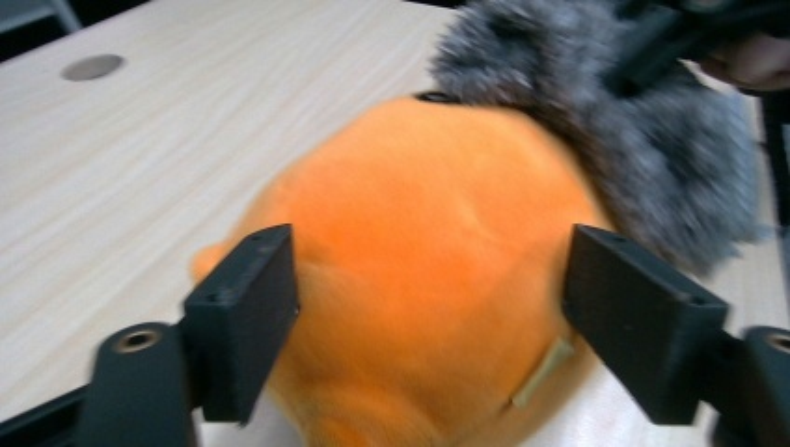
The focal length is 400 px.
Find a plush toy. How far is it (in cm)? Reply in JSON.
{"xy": [435, 356], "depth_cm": 9.8}
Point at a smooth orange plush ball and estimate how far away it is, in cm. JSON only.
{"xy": [435, 202], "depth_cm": 10.6}
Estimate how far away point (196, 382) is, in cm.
6.4
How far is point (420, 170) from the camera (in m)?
0.11
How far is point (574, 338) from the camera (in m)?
0.09
